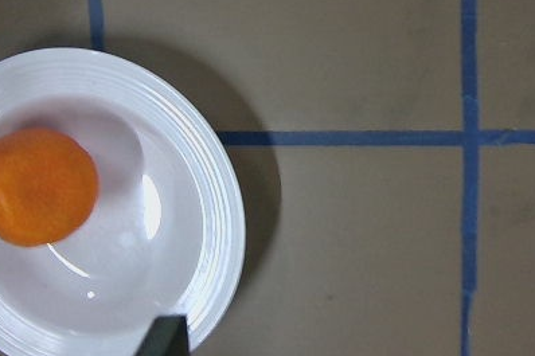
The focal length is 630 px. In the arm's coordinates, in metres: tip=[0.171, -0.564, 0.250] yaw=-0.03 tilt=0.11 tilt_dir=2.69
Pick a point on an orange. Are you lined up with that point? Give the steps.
Orange: at (32, 180)
Going straight down, the gripper lands at: (386, 162)
Offset right in the image: about -0.204 m
Offset up in the image: about 0.001 m
Image right, in the arm's axes = (cos(yaw), sin(yaw)) = (cos(-0.03), sin(-0.03)) = (1.000, -0.030)
Image up, in the arm's axes = (-sin(yaw), cos(yaw)) = (0.030, 1.000)
Move = offset right * image right + offset up * image up = -0.204 * (1.000, -0.030) + 0.001 * (0.030, 1.000) = (-0.204, 0.007) m
New position = tip + move = (0.171, -0.564) + (-0.204, 0.007) = (-0.033, -0.557) m
Length of the move = sqrt((-0.204)^2 + 0.007^2) = 0.204 m
Lined up (within 0.02 m)? 0.204 >= 0.02, so no
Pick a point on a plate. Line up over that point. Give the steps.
Plate: at (67, 306)
Going straight down, the gripper lands at: (386, 162)
Offset right in the image: about -0.219 m
Offset up in the image: about -0.099 m
Image right, in the arm's axes = (cos(yaw), sin(yaw)) = (cos(-0.03), sin(-0.03)) = (1.000, -0.030)
Image up, in the arm's axes = (-sin(yaw), cos(yaw)) = (0.030, 1.000)
Move = offset right * image right + offset up * image up = -0.219 * (1.000, -0.030) + (-0.099) * (0.030, 1.000) = (-0.222, -0.092) m
New position = tip + move = (0.171, -0.564) + (-0.222, -0.092) = (-0.051, -0.656) m
Length of the move = sqrt((-0.222)^2 + (-0.092)^2) = 0.240 m
Lined up before moving (within 0.02 m)? 0.240 >= 0.02, so no
